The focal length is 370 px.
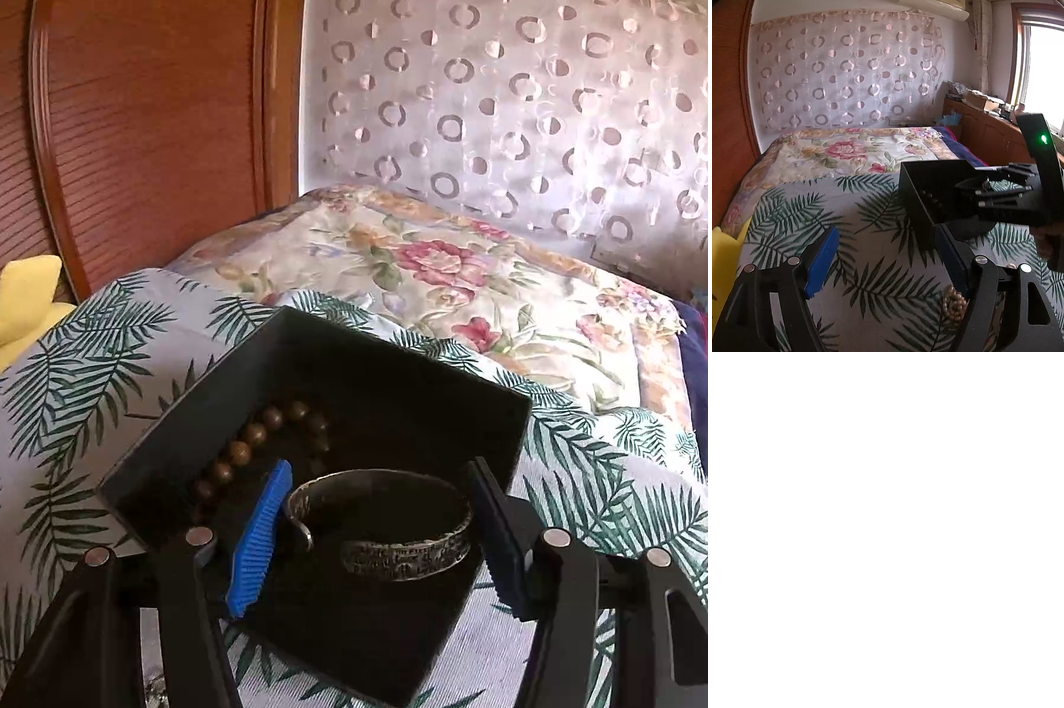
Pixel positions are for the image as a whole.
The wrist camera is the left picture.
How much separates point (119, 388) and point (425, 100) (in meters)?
1.901

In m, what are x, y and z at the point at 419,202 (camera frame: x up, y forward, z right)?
(0.543, 1.224, 0.228)

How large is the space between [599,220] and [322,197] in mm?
1346

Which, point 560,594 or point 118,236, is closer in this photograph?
point 560,594

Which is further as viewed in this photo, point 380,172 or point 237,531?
point 380,172

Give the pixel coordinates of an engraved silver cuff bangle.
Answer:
(404,544)

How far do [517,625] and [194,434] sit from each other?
0.164m

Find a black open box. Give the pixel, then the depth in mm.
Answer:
[428,402], 160 mm

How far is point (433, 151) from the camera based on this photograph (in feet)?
5.451

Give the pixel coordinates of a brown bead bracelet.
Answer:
(255, 434)

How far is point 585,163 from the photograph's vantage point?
130.8cm

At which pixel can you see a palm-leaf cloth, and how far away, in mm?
(83,390), 214 mm

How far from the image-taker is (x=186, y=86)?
2.328 feet

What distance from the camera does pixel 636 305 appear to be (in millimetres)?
851

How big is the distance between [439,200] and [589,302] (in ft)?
3.936

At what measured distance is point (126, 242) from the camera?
2.558 feet

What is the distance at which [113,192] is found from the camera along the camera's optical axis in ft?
2.234

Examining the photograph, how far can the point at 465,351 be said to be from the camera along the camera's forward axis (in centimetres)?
62.9

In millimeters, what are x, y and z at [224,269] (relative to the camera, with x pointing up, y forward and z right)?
(190, 774, -291)

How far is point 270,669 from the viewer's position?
0.104m

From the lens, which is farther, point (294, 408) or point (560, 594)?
point (294, 408)
